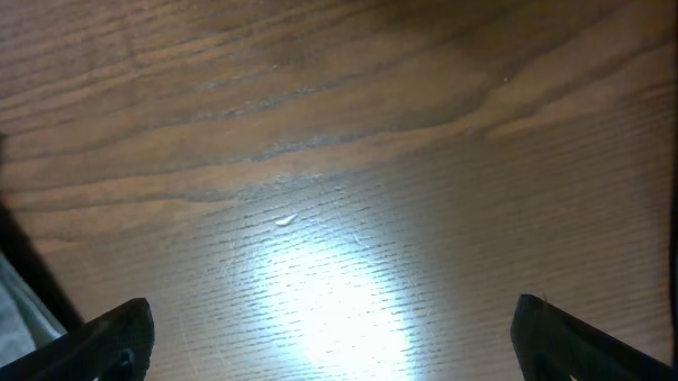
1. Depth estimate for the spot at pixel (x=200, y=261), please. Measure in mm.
220
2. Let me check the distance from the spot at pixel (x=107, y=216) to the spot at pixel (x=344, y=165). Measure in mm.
146
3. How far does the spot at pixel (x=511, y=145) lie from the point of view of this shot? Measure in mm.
200
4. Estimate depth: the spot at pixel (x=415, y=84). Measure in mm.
193
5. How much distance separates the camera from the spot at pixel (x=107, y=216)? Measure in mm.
214
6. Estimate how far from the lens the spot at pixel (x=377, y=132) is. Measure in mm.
199
